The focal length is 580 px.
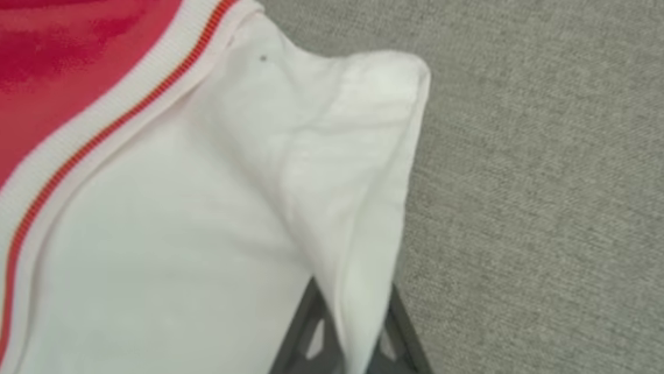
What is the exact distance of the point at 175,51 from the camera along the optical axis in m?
0.148

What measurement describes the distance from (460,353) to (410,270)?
25 millimetres

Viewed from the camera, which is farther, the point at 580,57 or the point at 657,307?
the point at 580,57

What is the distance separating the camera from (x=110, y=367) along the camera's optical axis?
0.141 metres

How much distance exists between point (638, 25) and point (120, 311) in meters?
0.164

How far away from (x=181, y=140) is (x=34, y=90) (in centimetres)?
4.9

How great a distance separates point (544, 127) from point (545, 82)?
0.014 metres

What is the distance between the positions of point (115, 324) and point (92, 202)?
0.102ft

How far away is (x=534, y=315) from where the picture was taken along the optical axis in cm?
14.7

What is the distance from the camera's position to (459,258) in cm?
15.2

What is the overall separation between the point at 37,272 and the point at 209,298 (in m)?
0.044

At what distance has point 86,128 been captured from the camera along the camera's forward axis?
0.146 meters

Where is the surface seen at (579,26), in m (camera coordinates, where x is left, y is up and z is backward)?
(-0.072, 0.046, -0.169)

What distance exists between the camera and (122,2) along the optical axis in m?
0.158

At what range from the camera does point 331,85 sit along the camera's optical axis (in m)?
0.124

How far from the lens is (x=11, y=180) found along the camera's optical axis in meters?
0.146

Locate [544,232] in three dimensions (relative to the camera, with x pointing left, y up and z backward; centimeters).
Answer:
(-5.7, -1.2, -15.2)

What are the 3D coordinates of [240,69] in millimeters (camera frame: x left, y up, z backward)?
(22, 28, -138)

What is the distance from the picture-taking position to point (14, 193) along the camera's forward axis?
0.470ft

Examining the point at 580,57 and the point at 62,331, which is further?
the point at 580,57

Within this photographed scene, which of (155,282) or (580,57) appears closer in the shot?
(155,282)
